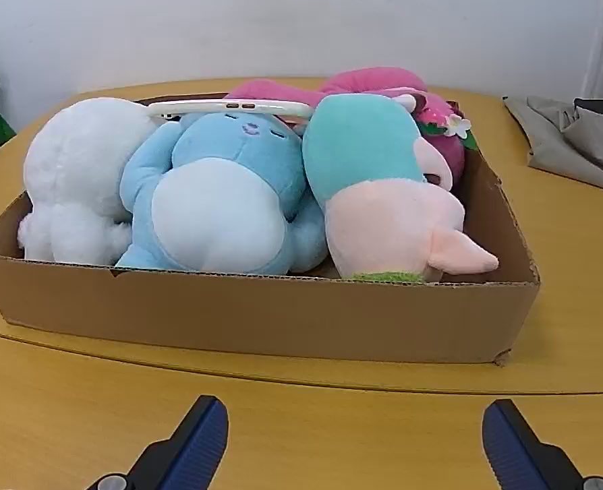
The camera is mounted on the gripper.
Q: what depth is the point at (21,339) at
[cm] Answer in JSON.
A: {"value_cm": 30.5}
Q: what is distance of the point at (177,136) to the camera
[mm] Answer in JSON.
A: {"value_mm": 322}
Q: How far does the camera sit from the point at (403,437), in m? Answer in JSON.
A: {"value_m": 0.235}
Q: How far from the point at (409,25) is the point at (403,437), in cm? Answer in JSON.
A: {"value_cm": 84.6}
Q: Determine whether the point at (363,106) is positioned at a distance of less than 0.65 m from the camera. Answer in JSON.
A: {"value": true}
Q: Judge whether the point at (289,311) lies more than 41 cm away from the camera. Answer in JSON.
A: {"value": false}
